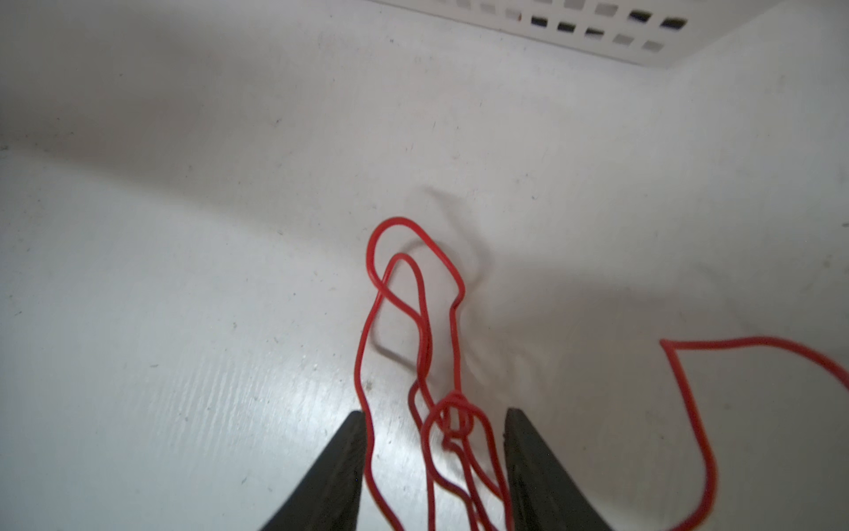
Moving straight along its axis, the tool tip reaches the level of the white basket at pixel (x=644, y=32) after 6.5 cm.
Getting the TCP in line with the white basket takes 7.6 cm to the right and 10.7 cm up.
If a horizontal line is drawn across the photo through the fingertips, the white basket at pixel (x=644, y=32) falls above it.
